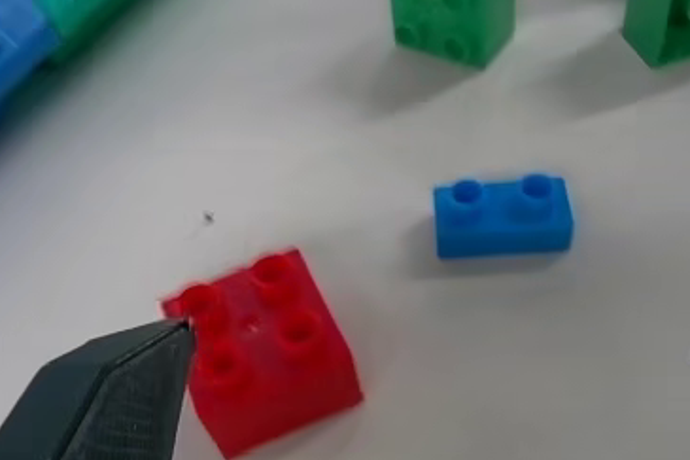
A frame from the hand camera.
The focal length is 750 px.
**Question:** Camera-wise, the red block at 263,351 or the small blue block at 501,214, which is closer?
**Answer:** the red block

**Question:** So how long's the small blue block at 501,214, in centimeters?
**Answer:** 3.1 cm

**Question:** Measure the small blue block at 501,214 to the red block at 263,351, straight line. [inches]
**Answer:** 2.5 in

